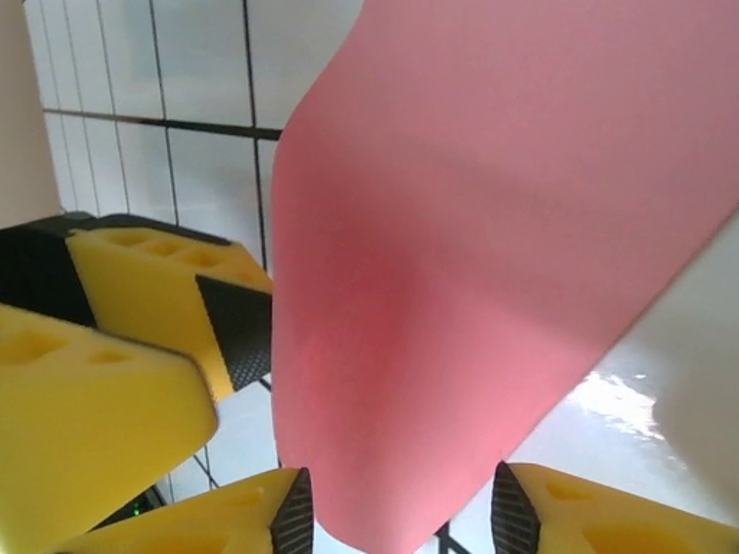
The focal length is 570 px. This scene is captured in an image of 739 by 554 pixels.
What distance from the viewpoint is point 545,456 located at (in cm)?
11.5

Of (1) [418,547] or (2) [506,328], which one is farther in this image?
(1) [418,547]

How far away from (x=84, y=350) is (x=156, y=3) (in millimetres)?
211

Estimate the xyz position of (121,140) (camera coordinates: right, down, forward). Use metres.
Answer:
(-0.151, -0.083, 0.353)

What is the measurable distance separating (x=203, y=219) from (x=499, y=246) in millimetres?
174

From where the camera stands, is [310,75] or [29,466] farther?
[310,75]

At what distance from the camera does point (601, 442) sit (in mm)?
103

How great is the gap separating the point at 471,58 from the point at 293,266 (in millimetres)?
82

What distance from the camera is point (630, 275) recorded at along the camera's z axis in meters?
0.092

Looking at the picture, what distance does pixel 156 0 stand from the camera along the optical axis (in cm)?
25.3

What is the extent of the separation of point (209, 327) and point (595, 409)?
0.085m

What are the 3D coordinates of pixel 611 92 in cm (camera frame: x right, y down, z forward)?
(3.9, -2.9, 8.9)

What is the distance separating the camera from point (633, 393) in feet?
0.314

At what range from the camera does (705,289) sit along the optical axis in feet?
0.271

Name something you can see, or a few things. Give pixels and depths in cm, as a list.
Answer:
- paper (507, 193): 11.0 cm

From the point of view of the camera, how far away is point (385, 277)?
5.71 inches

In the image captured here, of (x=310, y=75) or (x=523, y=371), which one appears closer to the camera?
(x=523, y=371)

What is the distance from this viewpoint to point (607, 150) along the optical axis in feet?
0.300
